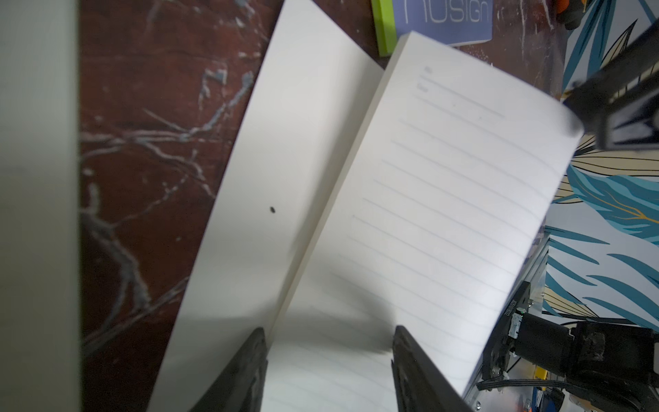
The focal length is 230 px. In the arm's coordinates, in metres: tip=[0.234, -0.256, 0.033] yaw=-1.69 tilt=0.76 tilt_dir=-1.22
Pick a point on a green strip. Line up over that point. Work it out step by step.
Green strip: pixel (385, 14)
Going straight down, the gripper lands at: (328, 335)
Error right in the image ≈ 0.046 m
Error up in the image ≈ 0.133 m
Image right, in the arm's axes = (cos(yaw), sin(yaw)) = (cos(-1.69), sin(-1.69)) = (-0.119, -0.993)
Image up, in the arm's axes = (-sin(yaw), cos(yaw)) = (0.993, -0.119)
Move = error right × image right + error up × image up = 0.046 × (-0.119, -0.993) + 0.133 × (0.993, -0.119) = (0.127, -0.062) m
Target = tip + move = (0.234, -0.256) + (0.127, -0.062) = (0.361, -0.318) m
Distance to move = √(0.127² + (-0.062)²) = 0.141 m
Already lined up (within 0.02 m)? 0.141 ≥ 0.02, so no
